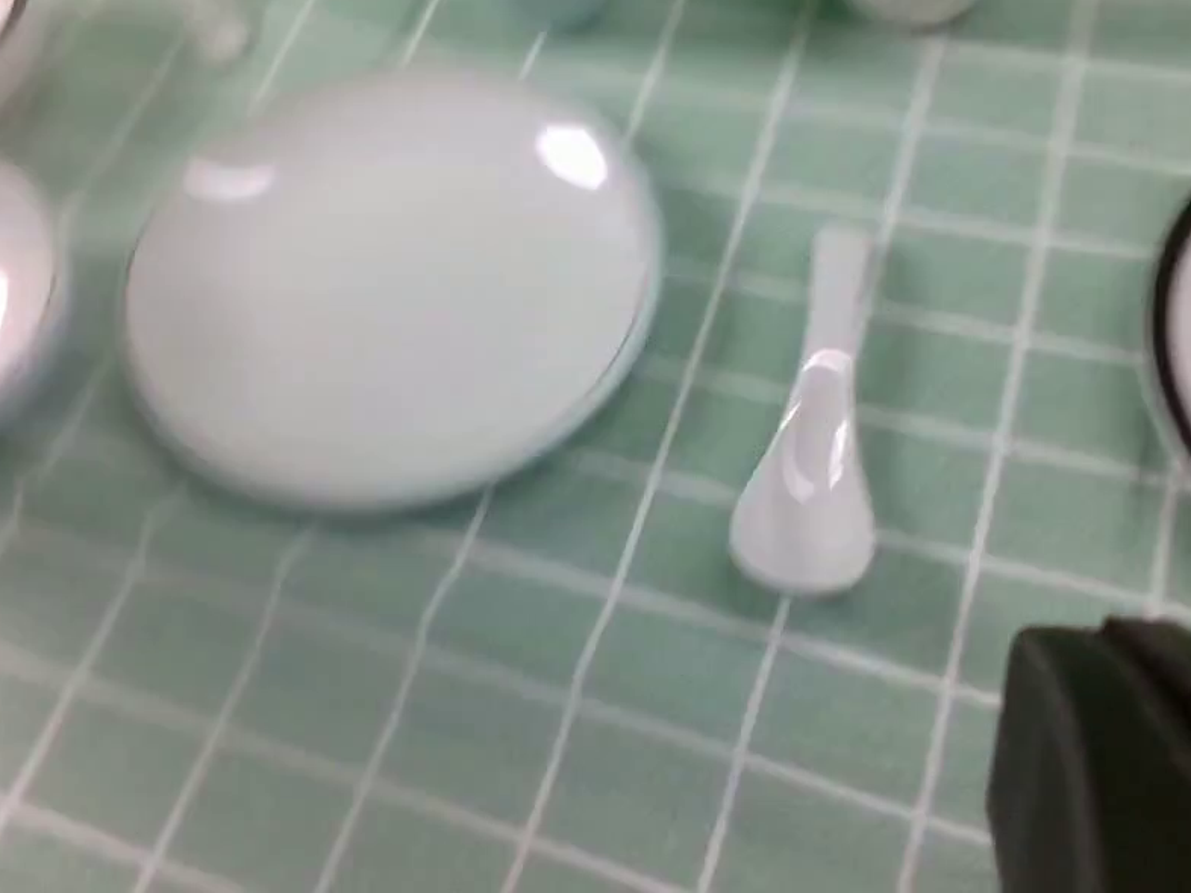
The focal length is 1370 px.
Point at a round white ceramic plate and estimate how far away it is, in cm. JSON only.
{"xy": [399, 253], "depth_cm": 46.7}
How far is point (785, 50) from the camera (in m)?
0.507
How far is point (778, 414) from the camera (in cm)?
42.7
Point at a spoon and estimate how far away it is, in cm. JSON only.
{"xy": [803, 516], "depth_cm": 39.2}
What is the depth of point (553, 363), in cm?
43.2
